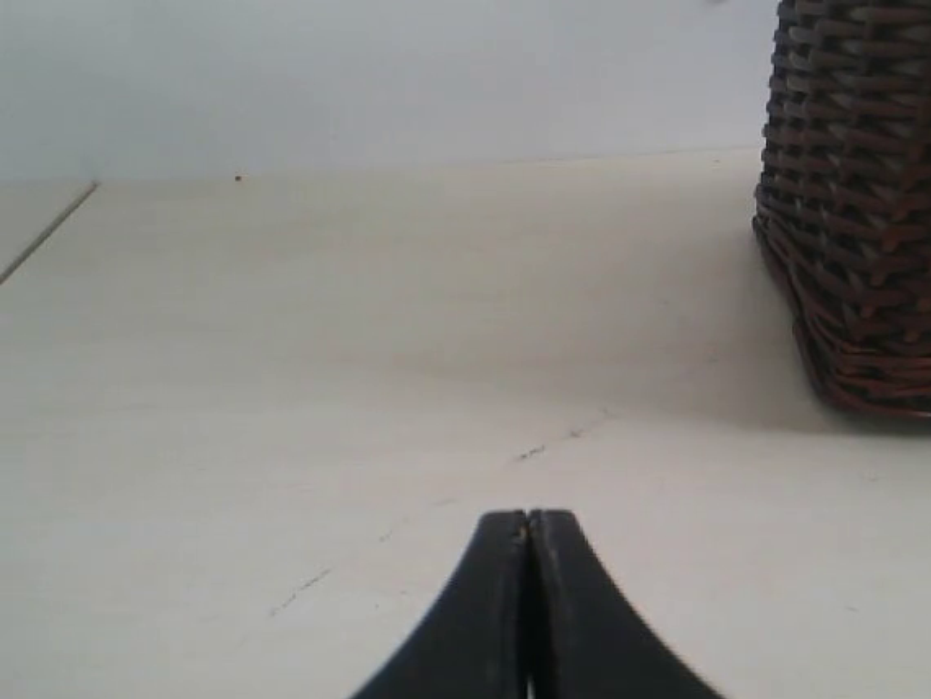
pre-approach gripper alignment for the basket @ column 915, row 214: 16 cm right and 1 cm up.
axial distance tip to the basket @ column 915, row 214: 23 cm.
